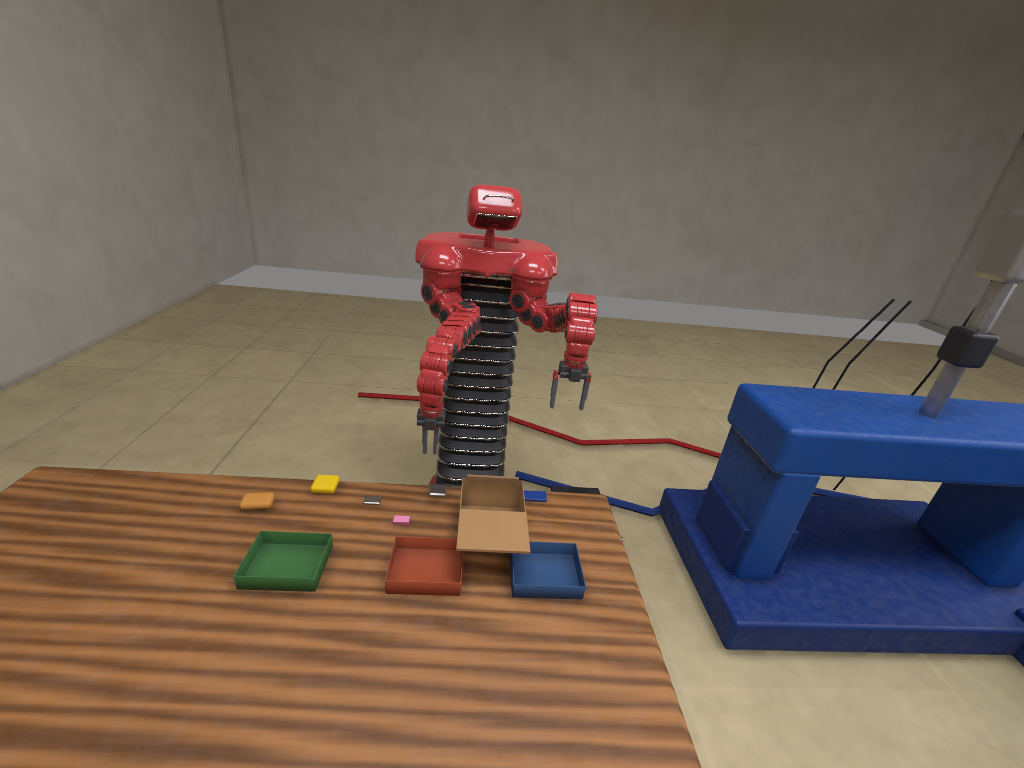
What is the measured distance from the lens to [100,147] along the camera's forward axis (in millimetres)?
3955

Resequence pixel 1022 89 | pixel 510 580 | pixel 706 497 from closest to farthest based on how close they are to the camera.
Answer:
pixel 510 580
pixel 706 497
pixel 1022 89

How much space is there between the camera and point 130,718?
36.46 inches

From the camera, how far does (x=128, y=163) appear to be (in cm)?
427.8

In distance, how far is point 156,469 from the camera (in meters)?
2.69

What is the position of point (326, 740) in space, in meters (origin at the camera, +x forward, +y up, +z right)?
(0.927, -0.712, -0.370)

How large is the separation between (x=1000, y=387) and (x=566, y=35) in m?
6.70

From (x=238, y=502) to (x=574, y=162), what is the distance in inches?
247.89

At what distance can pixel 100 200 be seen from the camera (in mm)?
3994

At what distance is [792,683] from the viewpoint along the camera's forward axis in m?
1.93

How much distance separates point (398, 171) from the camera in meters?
6.39

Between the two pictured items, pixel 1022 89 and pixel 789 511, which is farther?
pixel 1022 89

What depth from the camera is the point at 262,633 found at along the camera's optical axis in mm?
1109

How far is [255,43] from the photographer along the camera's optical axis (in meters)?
5.68

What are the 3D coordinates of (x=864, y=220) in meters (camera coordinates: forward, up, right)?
(7.004, 2.466, 5.316)

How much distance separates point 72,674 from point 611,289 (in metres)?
7.09

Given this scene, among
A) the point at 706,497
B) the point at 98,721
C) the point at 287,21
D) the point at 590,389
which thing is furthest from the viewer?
the point at 287,21

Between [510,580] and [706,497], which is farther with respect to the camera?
[706,497]

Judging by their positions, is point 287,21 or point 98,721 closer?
point 98,721

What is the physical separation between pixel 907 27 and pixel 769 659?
800.6 centimetres

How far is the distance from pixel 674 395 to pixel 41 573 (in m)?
4.16

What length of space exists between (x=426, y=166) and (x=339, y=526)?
6051 millimetres

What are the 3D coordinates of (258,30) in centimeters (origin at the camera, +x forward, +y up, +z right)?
(562.8, 428.4, -307.2)
